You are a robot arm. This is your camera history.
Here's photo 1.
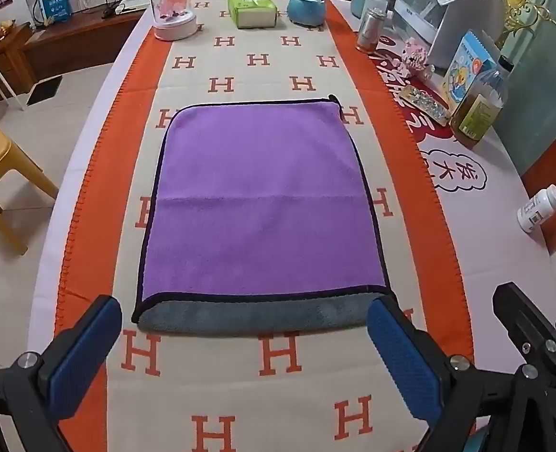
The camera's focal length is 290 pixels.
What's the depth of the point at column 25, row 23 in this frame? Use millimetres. 1204 mm
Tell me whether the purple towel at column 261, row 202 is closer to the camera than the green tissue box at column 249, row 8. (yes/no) yes
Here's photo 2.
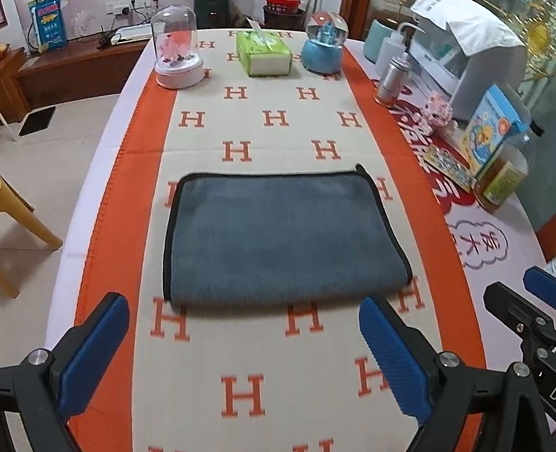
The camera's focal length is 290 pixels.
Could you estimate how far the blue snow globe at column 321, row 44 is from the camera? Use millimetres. 577 mm
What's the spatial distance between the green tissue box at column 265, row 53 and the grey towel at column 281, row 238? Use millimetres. 422 mm
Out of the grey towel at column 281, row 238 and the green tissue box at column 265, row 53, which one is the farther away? the green tissue box
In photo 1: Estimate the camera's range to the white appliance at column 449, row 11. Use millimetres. 454 mm
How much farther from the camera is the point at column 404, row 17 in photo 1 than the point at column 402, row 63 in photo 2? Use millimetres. 94 mm
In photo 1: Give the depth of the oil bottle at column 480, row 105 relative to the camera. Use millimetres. 407 mm
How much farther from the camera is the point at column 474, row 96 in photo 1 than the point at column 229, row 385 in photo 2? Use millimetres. 138 mm
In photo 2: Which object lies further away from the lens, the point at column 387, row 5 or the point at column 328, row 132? the point at column 387, row 5
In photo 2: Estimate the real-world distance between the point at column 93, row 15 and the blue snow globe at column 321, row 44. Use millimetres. 1965 mm
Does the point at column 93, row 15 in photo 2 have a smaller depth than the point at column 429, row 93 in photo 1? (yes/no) no
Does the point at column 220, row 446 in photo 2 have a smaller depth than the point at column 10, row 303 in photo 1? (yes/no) yes
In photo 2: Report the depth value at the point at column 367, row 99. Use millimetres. 600 mm
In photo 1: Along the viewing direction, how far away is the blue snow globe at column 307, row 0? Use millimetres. 568 mm
